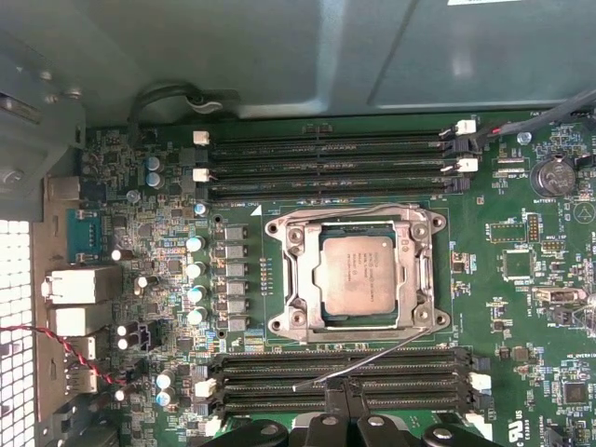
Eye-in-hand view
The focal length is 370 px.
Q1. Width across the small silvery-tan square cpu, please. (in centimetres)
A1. 4.4

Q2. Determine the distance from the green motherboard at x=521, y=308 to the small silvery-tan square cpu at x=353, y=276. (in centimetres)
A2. 9.9

